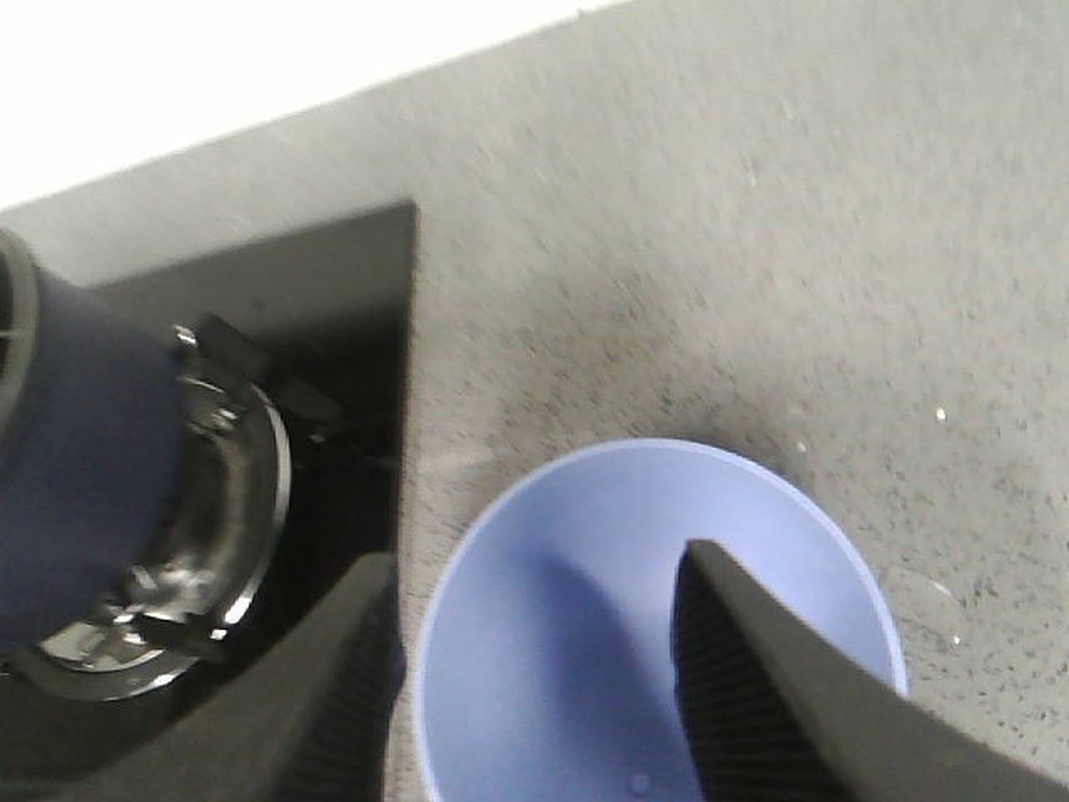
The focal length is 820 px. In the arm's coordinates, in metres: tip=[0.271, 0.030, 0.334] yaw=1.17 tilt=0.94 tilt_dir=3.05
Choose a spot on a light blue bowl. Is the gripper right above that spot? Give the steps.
Light blue bowl: at (602, 619)
Going straight down, the gripper lands at: (781, 744)
Gap right in the image ≈ -0.056 m
Gap up in the image ≈ 0.046 m
Image right, in the arm's axes = (cos(yaw), sin(yaw)) = (cos(1.17), sin(1.17)) = (0.390, 0.921)
Image up, in the arm's axes = (-sin(yaw), cos(yaw)) = (-0.921, 0.390)
Move = gap right × image right + gap up × image up = -0.056 × (0.390, 0.921) + 0.046 × (-0.921, 0.390) = (-0.064, -0.034) m
Target = tip + move = (0.271, 0.030) + (-0.064, -0.034) = (0.207, -0.004) m
Distance to move = √((-0.064)² + (-0.034)²) = 0.072 m
Lined up (within 0.02 m)? 0.072 ≥ 0.02, so no
